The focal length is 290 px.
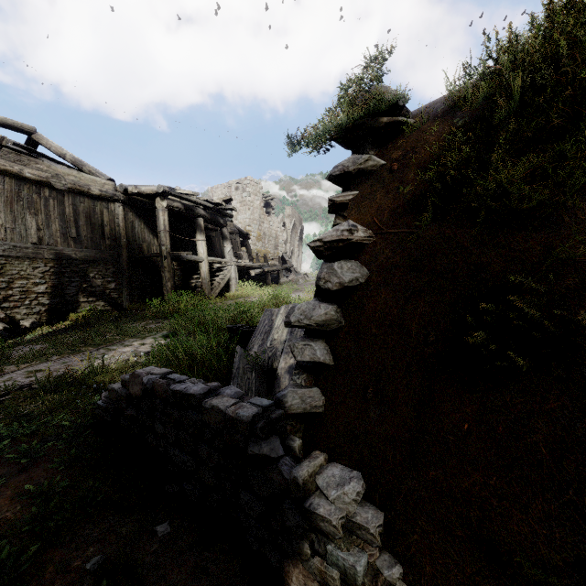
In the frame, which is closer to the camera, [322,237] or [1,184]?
[322,237]

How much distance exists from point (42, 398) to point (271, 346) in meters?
3.12

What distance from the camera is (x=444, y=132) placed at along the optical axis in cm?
173

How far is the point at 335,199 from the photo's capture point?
6.66ft

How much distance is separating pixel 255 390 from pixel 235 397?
5.13 ft

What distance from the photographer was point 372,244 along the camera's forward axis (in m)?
1.88

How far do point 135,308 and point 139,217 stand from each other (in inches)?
173

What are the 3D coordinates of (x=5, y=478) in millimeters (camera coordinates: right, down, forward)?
(-2509, 1620, 2561)

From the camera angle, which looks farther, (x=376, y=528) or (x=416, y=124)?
(x=416, y=124)

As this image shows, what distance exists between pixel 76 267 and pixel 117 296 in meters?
1.86

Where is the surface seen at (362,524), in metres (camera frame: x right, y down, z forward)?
(0.33, 1.09, 1.38)

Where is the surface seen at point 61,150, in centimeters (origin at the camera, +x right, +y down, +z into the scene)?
(-1005, -619, 1273)

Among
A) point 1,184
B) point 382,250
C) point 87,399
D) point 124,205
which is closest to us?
point 382,250

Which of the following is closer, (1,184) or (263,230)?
(1,184)

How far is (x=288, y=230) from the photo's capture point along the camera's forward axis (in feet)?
122

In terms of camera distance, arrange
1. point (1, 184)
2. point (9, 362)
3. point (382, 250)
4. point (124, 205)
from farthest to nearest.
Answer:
point (124, 205) > point (1, 184) > point (9, 362) > point (382, 250)

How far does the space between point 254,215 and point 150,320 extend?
71.4ft

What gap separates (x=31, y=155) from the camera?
9.93 m

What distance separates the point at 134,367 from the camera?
4965mm

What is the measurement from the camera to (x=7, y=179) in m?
8.81

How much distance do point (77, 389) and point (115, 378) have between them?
1.53ft

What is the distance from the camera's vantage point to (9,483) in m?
2.49

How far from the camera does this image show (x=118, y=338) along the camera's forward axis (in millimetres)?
7027
